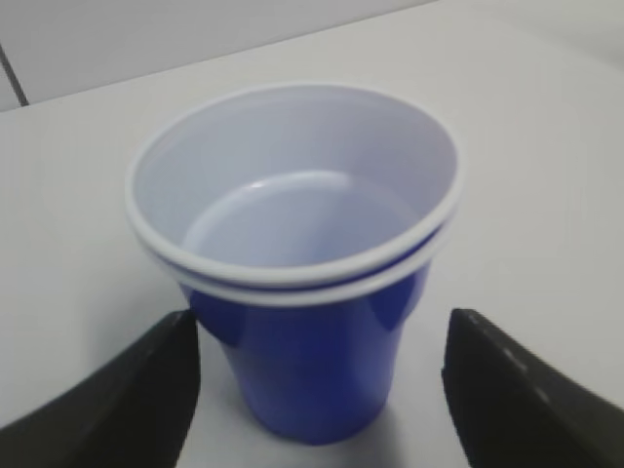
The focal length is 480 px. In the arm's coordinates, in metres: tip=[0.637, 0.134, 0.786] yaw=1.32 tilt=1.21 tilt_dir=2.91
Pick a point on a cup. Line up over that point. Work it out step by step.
Cup: at (293, 224)
Where the gripper would land: (326, 425)
Error right in the image ≈ -0.008 m
Error up in the image ≈ 0.035 m
Image right, in the arm's axes = (cos(yaw), sin(yaw)) = (cos(1.32), sin(1.32)) = (0.248, 0.969)
Image up, in the arm's axes = (-sin(yaw), cos(yaw)) = (-0.969, 0.248)
Move = error right × image right + error up × image up = -0.008 × (0.248, 0.969) + 0.035 × (-0.969, 0.248) = (-0.036, 0.001) m
Target = tip + move = (0.637, 0.134) + (-0.036, 0.001) = (0.601, 0.135) m
Length of the move = √((-0.036)² + 0.001²) = 0.036 m
Lined up before moving (within 0.02 m)? 0.036 ≥ 0.02, so no
